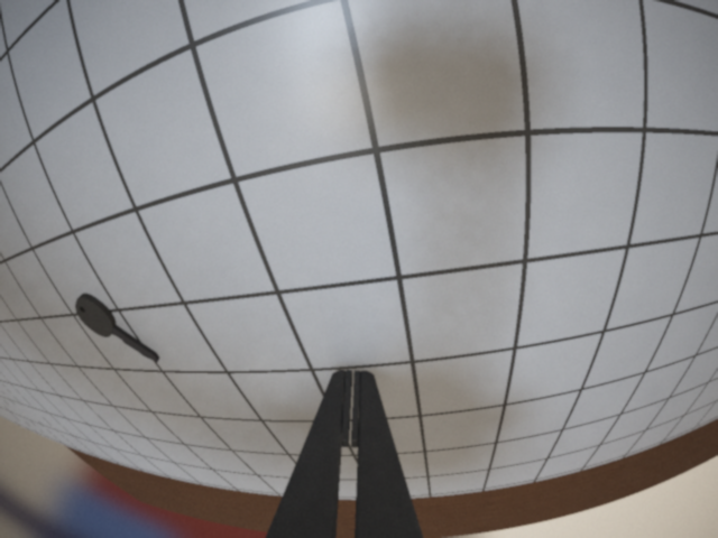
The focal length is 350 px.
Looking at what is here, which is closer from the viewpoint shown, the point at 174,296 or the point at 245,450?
the point at 174,296

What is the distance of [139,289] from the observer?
123 millimetres

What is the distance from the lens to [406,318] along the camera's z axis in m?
0.12

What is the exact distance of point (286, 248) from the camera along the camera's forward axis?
0.11 metres

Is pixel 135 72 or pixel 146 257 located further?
pixel 146 257

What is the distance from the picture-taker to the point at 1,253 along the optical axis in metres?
0.12

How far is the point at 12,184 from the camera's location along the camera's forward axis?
97 mm

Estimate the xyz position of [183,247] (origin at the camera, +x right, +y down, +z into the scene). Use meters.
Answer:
(-0.061, -0.008, 0.110)

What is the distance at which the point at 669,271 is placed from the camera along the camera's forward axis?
100 mm

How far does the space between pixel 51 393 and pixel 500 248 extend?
354 mm

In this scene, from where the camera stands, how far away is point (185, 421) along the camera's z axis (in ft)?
0.60

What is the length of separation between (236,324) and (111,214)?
2.53 inches

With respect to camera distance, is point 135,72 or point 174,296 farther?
point 174,296

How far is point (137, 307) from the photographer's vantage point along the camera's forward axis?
0.13m

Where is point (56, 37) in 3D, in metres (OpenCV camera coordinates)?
(-0.101, -0.077, 0.065)

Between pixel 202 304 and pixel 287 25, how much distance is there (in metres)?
0.10

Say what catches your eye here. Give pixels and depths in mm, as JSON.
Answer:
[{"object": "key", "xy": [107, 324], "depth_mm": 133}]

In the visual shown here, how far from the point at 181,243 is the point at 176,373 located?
8.2 cm
